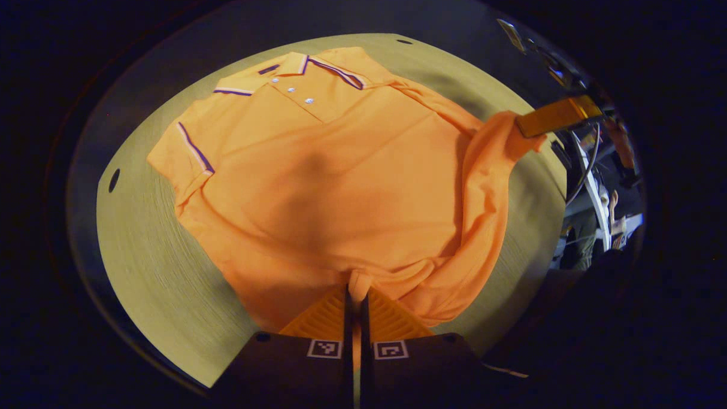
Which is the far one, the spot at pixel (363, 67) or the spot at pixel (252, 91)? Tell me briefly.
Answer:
The spot at pixel (363, 67), by depth.
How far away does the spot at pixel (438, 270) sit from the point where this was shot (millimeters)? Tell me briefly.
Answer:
Close to 135 mm.
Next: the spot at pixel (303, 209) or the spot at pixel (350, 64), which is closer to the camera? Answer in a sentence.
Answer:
The nearer one is the spot at pixel (303, 209).
